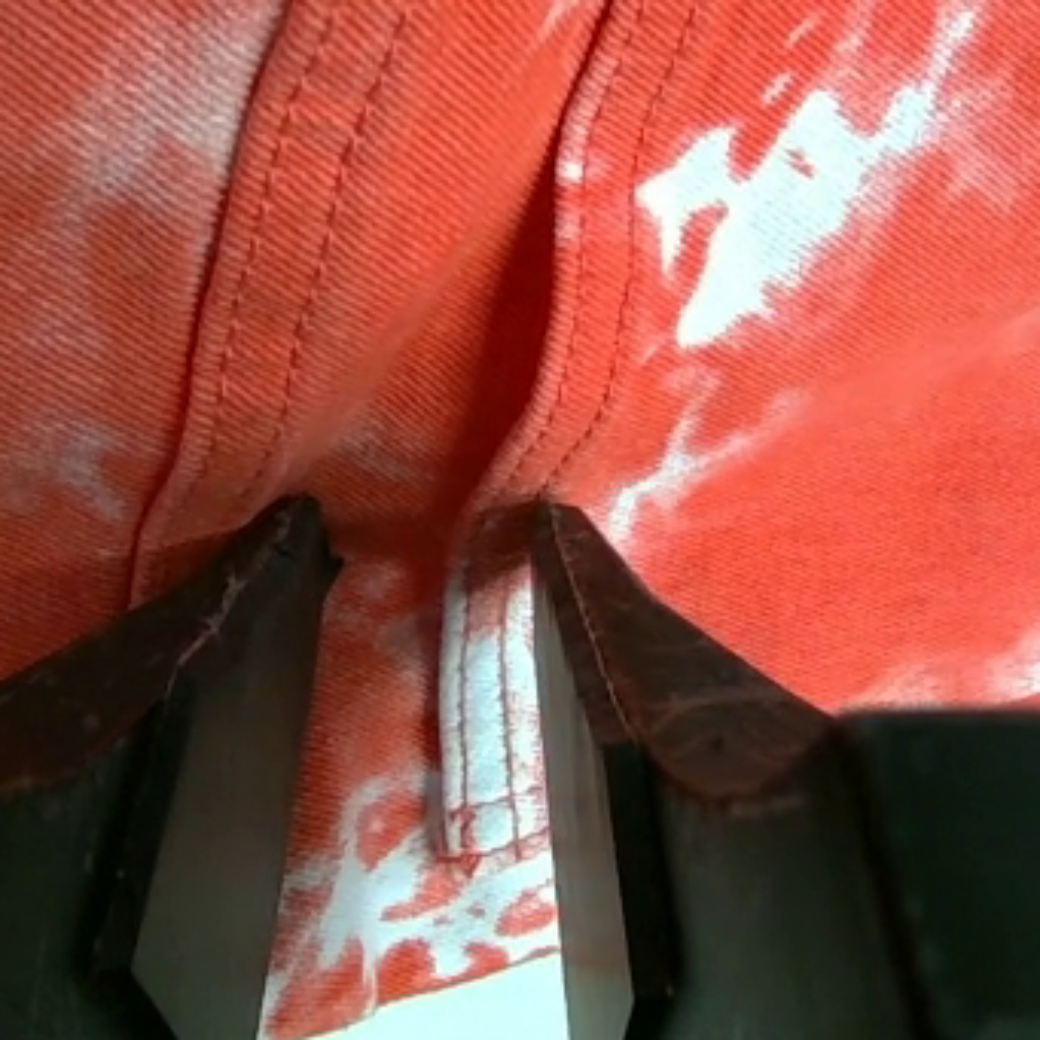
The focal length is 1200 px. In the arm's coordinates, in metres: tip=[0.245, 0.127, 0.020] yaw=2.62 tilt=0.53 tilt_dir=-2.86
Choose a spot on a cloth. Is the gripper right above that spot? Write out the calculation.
Cloth: at (834, 117)
Spot straight below the gripper: (418, 530)
Error right in the image ≈ 0.050 m
Error up in the image ≈ 0.048 m
Image right, in the arm's axes = (cos(yaw), sin(yaw)) = (cos(2.62), sin(2.62)) = (-0.867, 0.498)
Image up, in the arm's axes = (-sin(yaw), cos(yaw)) = (-0.498, -0.867)
Move = error right × image right + error up × image up = 0.050 × (-0.867, 0.498) + 0.048 × (-0.498, -0.867) = (-0.067, -0.017) m
Target = tip + move = (0.245, 0.127) + (-0.067, -0.017) = (0.178, 0.110) m
Distance to move = √((-0.067)² + (-0.017)²) = 0.069 m
Lined up (within 0.02 m)? 0.069 ≥ 0.02, so no
